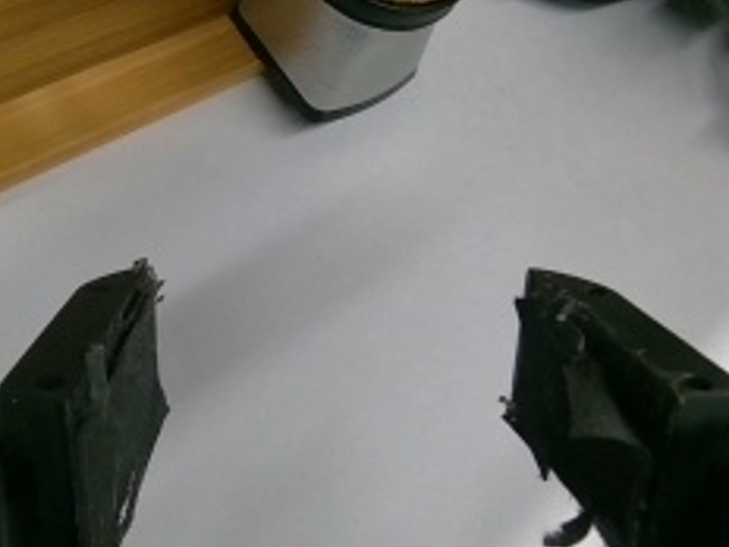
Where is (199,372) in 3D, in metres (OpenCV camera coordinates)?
(-0.048, 0.029, 0.192)

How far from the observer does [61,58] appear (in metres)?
0.203

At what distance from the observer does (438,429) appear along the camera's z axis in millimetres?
217

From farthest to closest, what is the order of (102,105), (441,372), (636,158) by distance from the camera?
1. (636,158)
2. (441,372)
3. (102,105)

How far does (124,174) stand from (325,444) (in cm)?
10.2

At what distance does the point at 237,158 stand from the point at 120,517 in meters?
0.155

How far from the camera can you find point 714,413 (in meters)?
0.074

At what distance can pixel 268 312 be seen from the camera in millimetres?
207

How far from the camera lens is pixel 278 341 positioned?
205 millimetres

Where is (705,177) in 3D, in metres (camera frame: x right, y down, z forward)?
(0.143, -0.041, 0.310)

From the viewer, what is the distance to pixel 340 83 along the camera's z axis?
0.700 feet

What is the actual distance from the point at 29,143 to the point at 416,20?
0.375ft

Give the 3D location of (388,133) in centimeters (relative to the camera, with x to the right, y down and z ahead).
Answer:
(0.7, -5.0, 24.8)

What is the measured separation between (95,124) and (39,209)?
30 mm

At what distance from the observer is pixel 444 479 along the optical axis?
0.212 m

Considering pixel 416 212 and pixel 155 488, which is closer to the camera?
pixel 155 488

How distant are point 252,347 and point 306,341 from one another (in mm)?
17

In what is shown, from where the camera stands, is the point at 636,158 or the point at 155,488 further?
the point at 636,158

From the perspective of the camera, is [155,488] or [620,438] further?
[155,488]

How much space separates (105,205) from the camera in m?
0.196

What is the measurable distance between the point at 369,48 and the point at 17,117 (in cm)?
10.4

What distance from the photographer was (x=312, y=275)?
217mm

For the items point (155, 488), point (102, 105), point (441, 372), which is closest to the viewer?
point (155, 488)
